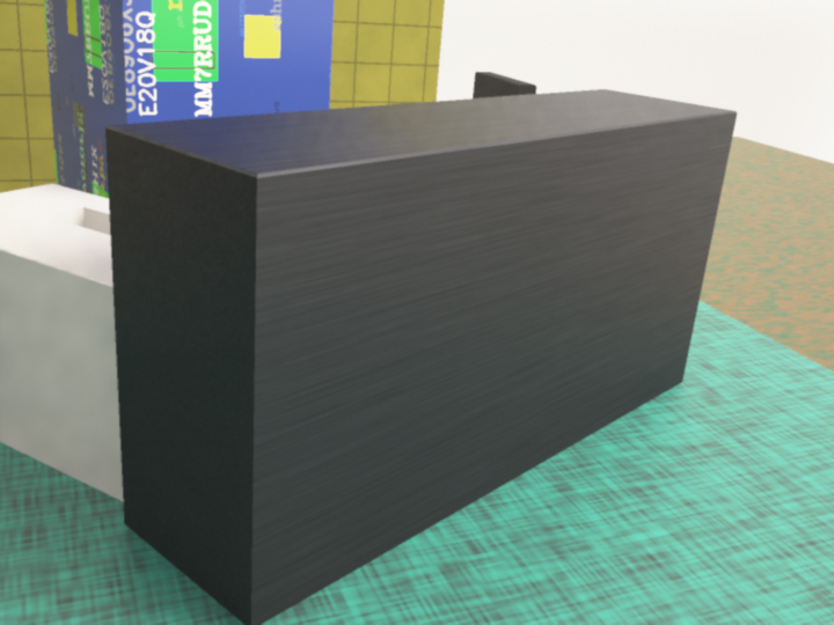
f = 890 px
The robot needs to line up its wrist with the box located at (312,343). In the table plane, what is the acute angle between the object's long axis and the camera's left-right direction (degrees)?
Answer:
~47 degrees.
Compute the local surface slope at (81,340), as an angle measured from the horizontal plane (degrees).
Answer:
~90 degrees.
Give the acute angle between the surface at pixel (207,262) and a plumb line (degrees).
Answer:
~0 degrees.
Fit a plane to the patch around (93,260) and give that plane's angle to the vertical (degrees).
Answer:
~90 degrees.
